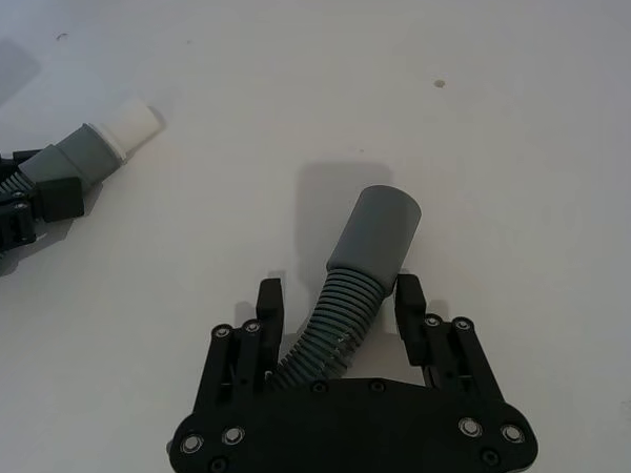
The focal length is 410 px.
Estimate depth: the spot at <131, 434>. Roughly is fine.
16 centimeters.
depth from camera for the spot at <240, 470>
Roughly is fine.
9 centimeters.
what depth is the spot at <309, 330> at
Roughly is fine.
16 centimeters.
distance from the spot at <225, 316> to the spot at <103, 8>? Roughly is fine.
22 centimeters.
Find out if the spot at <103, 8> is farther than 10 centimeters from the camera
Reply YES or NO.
YES.
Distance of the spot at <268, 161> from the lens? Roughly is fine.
20 centimeters.
